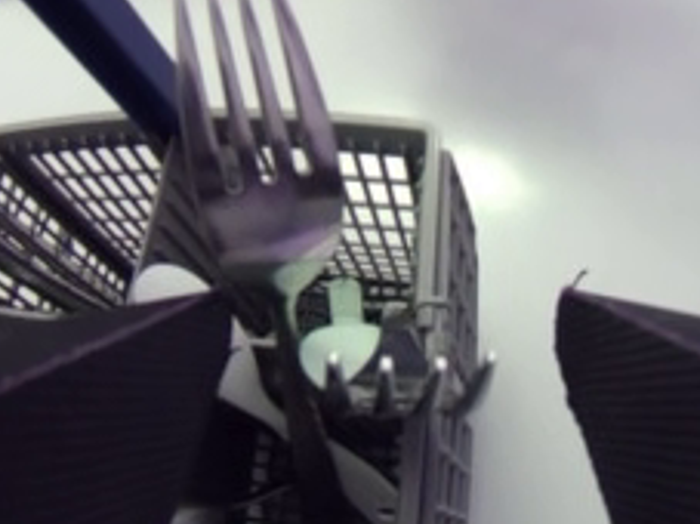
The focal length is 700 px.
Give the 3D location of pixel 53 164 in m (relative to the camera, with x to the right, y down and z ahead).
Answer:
(-0.101, -0.029, 0.221)

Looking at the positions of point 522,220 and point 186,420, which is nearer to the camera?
point 186,420

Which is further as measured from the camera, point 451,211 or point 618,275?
point 618,275

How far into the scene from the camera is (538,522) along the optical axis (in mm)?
240

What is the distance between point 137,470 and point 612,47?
0.307 metres

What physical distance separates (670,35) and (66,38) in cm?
28.7

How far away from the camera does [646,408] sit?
0.262 feet

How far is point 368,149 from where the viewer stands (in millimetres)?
183

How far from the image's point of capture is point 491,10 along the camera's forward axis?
33.6cm

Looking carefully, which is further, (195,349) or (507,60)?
(507,60)

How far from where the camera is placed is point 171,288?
0.162 meters

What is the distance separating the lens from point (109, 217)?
0.247 m

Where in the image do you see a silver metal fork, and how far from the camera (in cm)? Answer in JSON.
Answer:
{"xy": [254, 149], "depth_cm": 11.3}

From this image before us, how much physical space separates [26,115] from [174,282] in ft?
0.883

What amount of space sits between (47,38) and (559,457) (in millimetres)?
371

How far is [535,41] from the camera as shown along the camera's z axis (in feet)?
1.061

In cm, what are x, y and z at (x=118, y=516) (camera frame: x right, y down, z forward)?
(-2.7, 3.1, 7.7)

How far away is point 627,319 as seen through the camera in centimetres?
8.4
